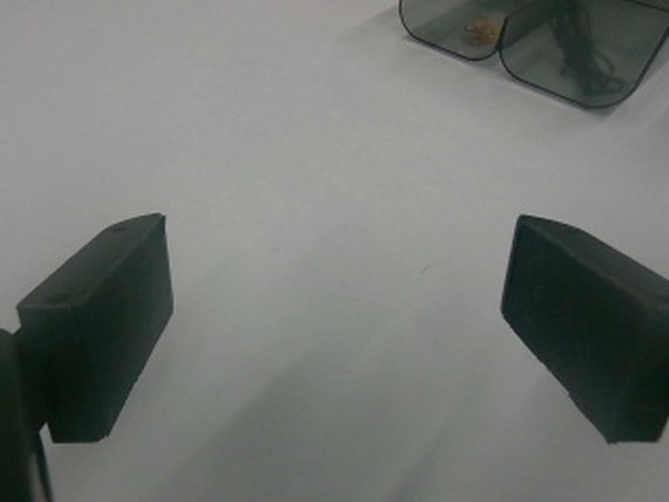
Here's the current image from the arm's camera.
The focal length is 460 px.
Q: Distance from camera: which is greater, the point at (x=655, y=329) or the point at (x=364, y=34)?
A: The point at (x=364, y=34)
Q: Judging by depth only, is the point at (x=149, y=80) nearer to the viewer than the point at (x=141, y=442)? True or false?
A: False
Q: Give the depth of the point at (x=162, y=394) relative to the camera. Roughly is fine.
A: Around 12 cm
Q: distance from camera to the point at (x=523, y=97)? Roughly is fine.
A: Around 21 cm
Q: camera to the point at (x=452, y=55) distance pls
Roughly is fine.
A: Around 24 cm
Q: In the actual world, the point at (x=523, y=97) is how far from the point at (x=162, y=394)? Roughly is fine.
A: Around 20 cm
